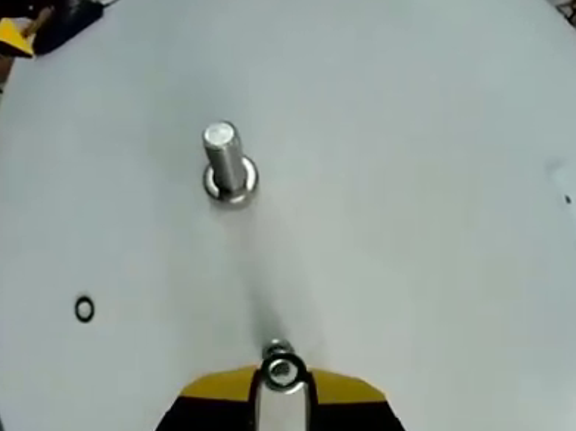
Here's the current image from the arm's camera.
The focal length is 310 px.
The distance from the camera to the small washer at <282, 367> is 0.12 m.
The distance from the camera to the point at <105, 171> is 0.22 m.
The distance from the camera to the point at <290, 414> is 0.16 m.
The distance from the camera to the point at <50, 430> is 0.14 m.
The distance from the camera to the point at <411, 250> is 0.20 m.
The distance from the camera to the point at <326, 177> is 0.22 m.
